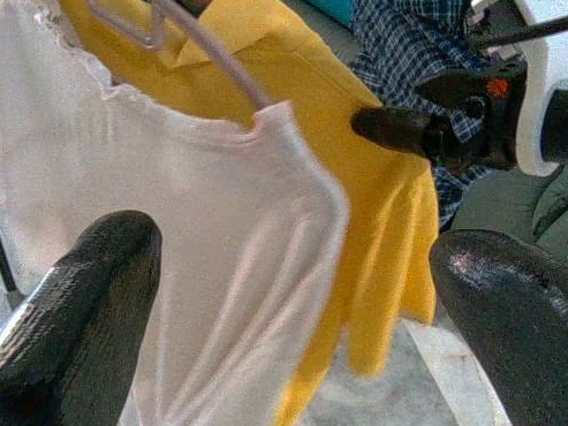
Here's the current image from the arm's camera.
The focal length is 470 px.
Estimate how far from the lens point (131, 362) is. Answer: 82 millimeters
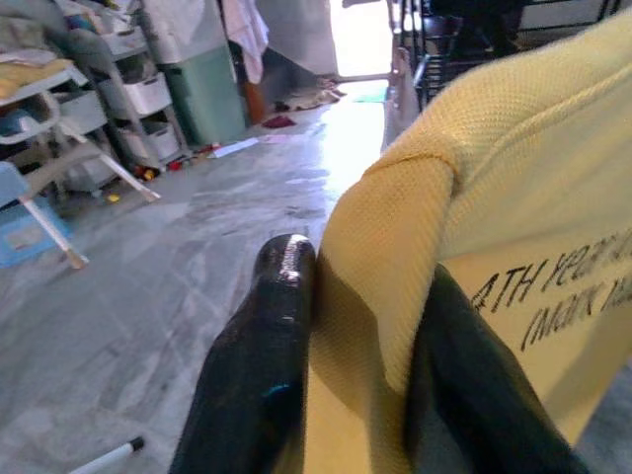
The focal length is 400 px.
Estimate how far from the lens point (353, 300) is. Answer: 77 millimeters
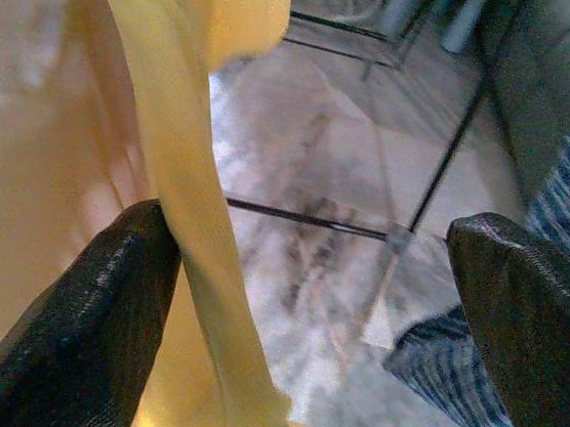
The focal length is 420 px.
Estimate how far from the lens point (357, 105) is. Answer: 1136 millimeters
